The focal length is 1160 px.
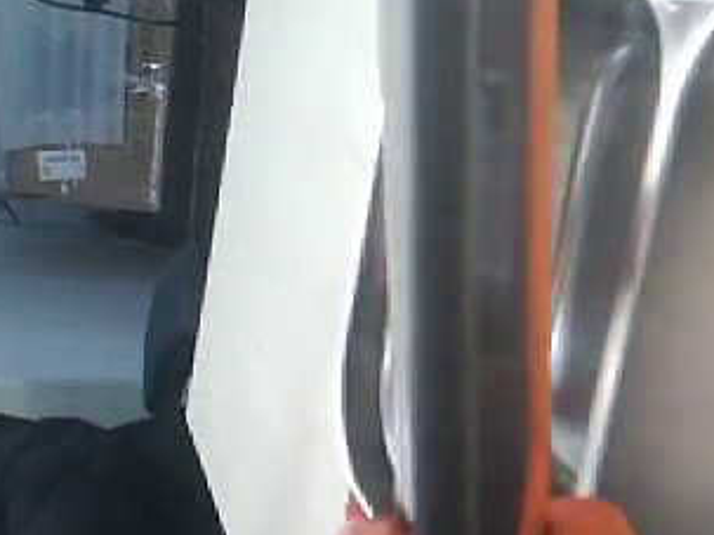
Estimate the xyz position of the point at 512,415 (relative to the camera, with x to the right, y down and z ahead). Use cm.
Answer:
(1.3, 1.2, 9.5)

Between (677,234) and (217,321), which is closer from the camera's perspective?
(677,234)

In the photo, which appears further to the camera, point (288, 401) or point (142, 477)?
point (142, 477)

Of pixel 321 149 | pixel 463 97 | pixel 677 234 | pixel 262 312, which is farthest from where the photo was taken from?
pixel 262 312

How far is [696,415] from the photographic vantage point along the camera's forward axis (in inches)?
9.06

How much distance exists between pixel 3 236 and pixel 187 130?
53.2cm

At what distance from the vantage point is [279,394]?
69.3 centimetres

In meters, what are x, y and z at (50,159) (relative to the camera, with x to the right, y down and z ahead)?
(-0.537, -0.191, 2.130)

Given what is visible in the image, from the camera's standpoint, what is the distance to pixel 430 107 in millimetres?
90

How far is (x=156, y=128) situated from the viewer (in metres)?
2.084

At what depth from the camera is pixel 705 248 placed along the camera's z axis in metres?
0.221

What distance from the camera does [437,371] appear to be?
95mm

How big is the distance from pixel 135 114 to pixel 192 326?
1.048 m

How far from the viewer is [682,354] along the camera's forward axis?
0.742ft

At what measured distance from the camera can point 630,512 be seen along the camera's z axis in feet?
0.764

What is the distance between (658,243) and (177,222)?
199.5 cm

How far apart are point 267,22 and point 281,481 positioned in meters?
0.323

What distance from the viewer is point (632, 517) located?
0.233 meters

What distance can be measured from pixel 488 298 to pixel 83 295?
82.30 inches

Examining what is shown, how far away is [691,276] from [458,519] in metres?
0.139

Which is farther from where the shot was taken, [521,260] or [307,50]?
[307,50]

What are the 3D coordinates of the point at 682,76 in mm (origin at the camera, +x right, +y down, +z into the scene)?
(60, -35, 211)

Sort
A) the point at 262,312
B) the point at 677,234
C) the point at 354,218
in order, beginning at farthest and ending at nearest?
the point at 262,312 → the point at 354,218 → the point at 677,234
